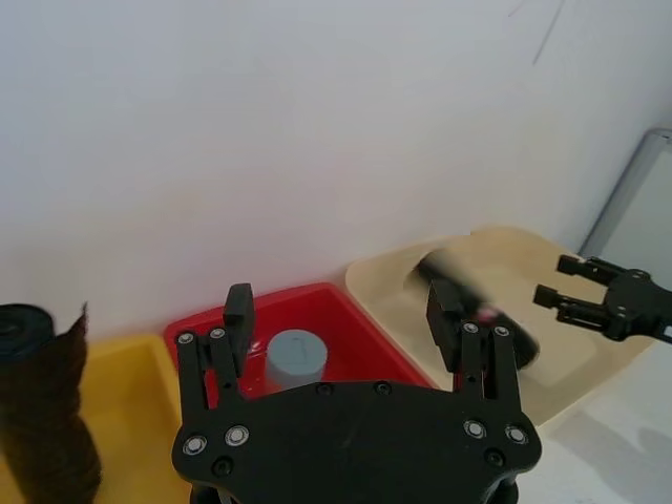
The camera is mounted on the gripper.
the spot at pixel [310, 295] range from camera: 42.7cm
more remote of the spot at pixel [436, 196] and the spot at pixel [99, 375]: the spot at pixel [436, 196]
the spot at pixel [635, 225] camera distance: 76.5cm
